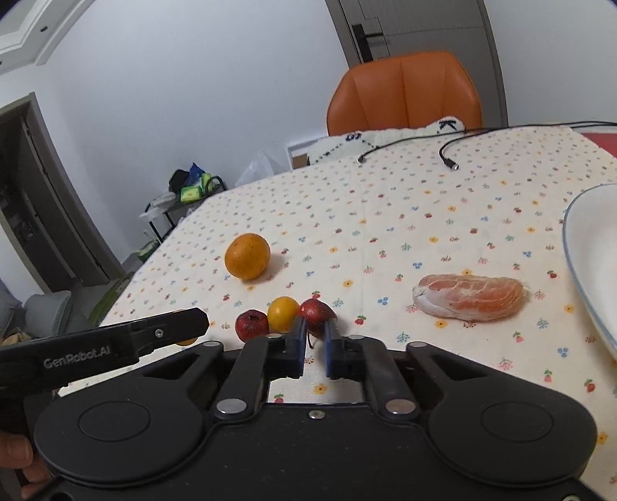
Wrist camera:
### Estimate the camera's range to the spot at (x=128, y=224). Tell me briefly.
2.22 meters from the camera.

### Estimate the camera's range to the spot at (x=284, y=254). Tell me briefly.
0.29 meters from the camera.

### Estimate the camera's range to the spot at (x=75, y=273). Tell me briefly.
2.47 meters from the camera.

